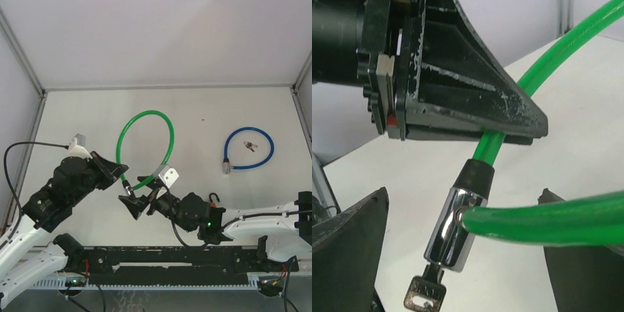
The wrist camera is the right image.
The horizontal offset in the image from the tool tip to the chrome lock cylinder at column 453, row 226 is 0.5 cm to the left.
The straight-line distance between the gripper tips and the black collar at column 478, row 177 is 1.2 cm.
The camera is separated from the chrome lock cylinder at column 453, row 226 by 14.1 cm.
